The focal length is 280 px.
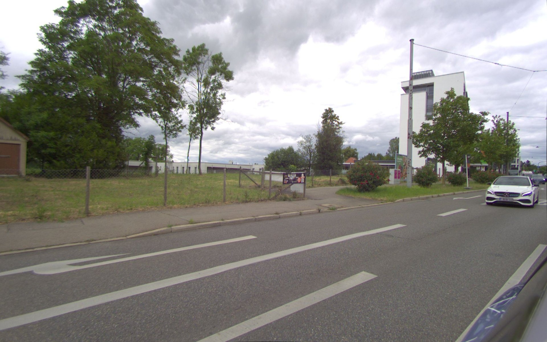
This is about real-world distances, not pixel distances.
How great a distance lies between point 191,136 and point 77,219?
109 feet

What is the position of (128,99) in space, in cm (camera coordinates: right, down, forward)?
(-1103, -510, 2211)

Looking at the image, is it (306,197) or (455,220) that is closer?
(455,220)

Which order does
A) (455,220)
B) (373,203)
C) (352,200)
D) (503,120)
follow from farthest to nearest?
(503,120) → (352,200) → (373,203) → (455,220)

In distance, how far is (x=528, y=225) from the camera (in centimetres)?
811

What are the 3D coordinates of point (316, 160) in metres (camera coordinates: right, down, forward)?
(9.34, -1.42, 57.17)

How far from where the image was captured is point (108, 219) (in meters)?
7.41

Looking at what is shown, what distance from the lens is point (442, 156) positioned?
2503cm

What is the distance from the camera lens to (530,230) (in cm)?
730

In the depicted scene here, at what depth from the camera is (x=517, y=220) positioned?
8.99 metres

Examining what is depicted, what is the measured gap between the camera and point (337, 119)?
63347 mm

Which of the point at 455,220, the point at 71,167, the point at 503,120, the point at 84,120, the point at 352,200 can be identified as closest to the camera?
the point at 455,220

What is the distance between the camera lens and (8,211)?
7.84m

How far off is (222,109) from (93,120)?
14110 millimetres

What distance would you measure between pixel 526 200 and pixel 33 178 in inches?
1071

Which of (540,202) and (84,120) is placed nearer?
(540,202)

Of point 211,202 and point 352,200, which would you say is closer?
point 211,202

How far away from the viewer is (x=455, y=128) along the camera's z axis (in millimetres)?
24802

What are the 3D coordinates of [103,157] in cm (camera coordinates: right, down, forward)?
(-1272, -76, 2160)

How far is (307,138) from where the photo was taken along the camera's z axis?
59.9 m

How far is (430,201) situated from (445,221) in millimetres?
6254

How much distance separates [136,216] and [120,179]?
14.0m

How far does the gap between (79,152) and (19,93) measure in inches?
219
